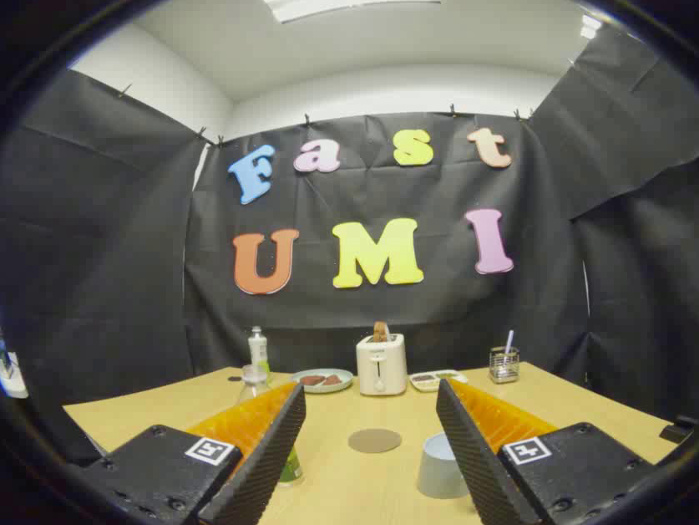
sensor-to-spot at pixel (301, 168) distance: 112 centimetres
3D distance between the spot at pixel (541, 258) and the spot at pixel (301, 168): 110 centimetres
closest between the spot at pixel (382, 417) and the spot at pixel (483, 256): the spot at pixel (382, 417)
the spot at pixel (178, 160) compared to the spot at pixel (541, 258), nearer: the spot at pixel (541, 258)
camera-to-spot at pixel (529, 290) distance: 85 centimetres
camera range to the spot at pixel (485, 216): 93 centimetres
